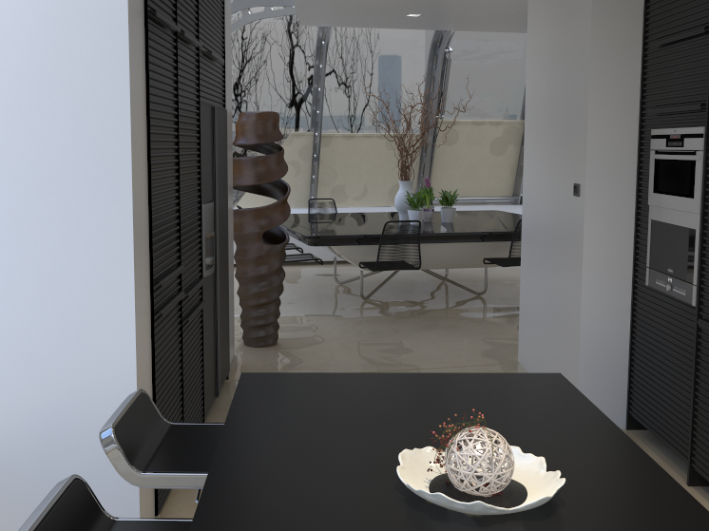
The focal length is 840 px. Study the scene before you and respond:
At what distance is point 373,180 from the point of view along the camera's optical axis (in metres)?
11.6

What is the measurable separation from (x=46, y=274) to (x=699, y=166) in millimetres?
2829

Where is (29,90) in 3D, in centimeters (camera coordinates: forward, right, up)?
(295, -116, 63)

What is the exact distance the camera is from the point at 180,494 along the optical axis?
381cm

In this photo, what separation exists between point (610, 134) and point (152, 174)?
8.27 feet

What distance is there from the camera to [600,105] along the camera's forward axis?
14.9 ft

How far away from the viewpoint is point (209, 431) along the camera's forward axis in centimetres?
245

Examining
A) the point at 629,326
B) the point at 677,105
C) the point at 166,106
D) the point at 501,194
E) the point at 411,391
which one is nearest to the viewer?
the point at 411,391

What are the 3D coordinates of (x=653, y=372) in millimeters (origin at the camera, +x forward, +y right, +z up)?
(4436, 1536, -551)

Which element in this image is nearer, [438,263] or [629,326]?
[629,326]

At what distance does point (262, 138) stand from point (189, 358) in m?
2.56

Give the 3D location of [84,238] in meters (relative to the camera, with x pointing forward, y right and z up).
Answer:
(3.03, -0.99, 0.10)

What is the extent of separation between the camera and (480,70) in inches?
447

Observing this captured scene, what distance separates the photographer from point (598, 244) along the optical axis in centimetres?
464

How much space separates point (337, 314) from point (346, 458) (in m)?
5.93

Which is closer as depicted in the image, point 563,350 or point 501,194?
point 563,350

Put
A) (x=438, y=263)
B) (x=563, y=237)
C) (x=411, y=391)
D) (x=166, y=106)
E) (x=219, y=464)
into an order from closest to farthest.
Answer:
(x=219, y=464) → (x=411, y=391) → (x=166, y=106) → (x=563, y=237) → (x=438, y=263)

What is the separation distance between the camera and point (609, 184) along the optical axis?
15.1 ft

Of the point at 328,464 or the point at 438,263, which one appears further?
the point at 438,263

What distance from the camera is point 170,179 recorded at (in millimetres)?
3705

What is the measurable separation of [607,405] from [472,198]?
742 centimetres

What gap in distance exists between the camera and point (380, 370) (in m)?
5.94

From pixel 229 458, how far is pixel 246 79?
9165 millimetres
